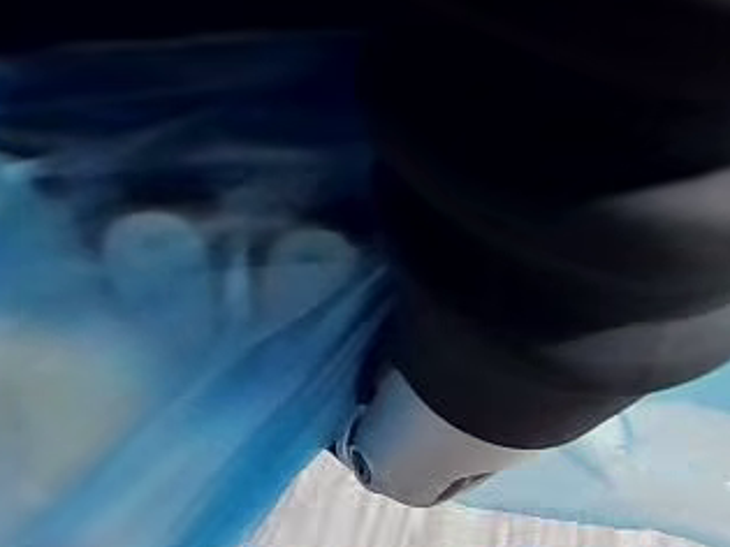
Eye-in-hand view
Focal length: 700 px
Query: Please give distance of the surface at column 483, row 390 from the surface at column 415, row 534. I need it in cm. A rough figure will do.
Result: 100 centimetres
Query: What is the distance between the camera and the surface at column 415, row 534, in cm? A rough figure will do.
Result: 101 centimetres
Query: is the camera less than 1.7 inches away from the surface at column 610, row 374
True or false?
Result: false
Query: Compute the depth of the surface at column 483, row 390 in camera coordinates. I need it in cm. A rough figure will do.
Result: 9 centimetres
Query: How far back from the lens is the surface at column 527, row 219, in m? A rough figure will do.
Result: 0.07 metres
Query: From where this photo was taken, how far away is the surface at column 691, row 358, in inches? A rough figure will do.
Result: 3 inches
